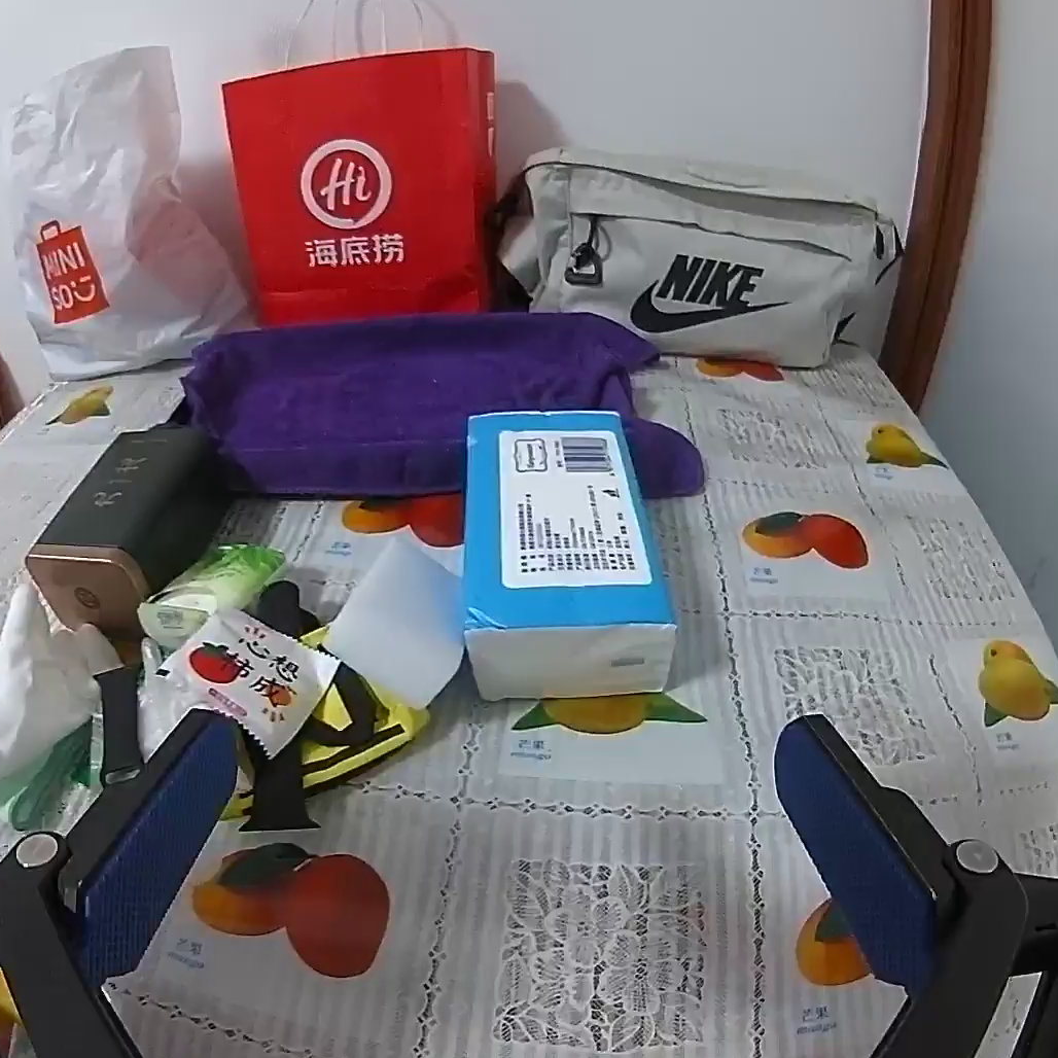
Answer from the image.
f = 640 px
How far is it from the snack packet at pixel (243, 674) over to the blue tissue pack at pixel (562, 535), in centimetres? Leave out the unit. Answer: 15.3
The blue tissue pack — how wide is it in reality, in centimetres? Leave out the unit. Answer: 8.7
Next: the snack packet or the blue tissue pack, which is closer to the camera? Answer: snack packet
